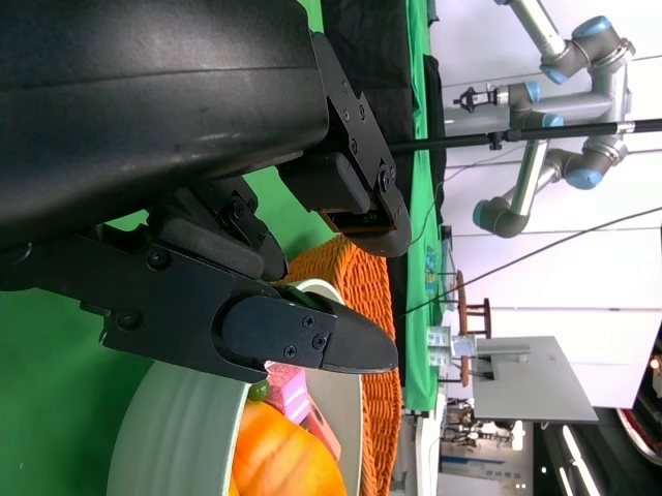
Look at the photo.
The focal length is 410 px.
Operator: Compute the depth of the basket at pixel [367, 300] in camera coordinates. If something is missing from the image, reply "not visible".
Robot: roughly 49.5cm
